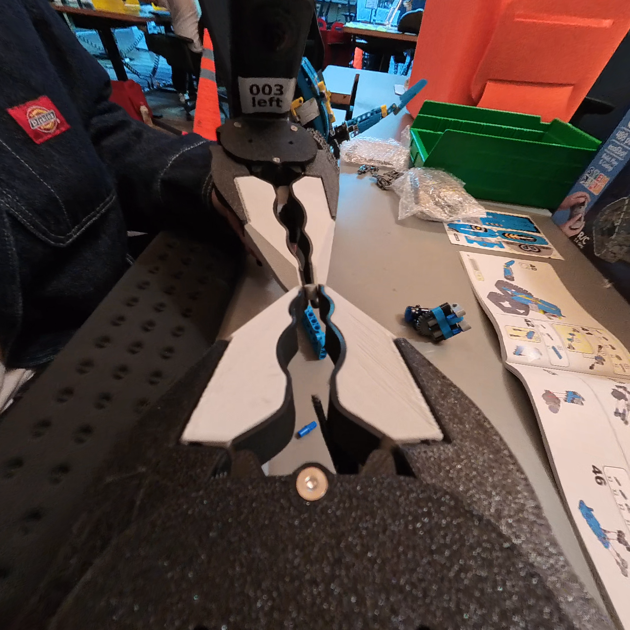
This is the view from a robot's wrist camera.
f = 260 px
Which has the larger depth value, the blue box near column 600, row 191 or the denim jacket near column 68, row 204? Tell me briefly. The blue box is the farther one.
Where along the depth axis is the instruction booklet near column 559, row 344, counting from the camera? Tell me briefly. It's about 26.6 cm away.
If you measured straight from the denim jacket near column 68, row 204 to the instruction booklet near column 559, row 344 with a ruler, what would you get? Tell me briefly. 47.6 cm or so.
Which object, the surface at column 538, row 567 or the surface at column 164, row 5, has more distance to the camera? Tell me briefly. My answer is the surface at column 164, row 5.
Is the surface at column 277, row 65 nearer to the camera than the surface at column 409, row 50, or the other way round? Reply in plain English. The surface at column 277, row 65, by the look of it.
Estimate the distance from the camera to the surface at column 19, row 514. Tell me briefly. I'd estimate 13.7 cm.
